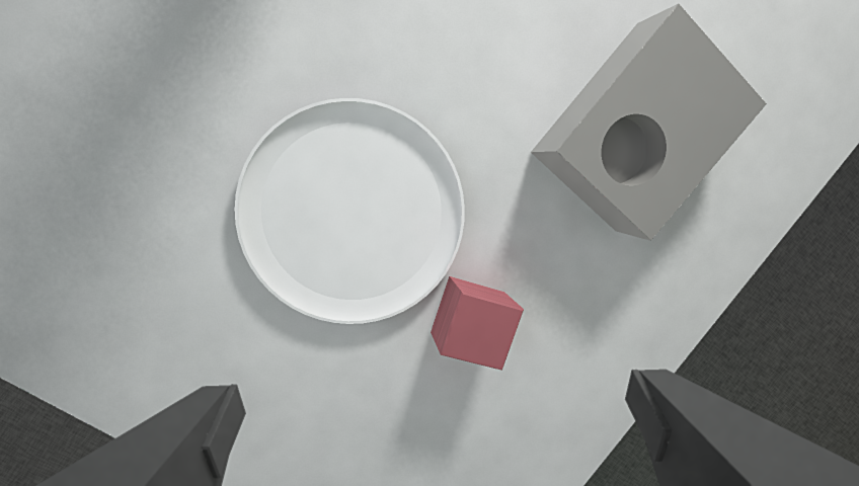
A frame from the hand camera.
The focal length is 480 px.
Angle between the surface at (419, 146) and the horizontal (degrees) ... 16°
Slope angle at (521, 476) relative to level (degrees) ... 0°
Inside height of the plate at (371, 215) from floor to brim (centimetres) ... 0.9 centimeters
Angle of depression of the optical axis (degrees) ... 77°
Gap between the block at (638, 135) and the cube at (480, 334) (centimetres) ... 9.4 centimeters
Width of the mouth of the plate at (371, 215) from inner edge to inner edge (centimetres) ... 15.6 centimeters
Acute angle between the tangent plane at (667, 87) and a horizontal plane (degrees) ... 0°
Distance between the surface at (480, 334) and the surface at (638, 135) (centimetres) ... 18.4 centimeters
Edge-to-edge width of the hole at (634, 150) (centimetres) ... 4.8 centimeters
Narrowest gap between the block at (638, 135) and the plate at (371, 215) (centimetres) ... 6.0 centimeters
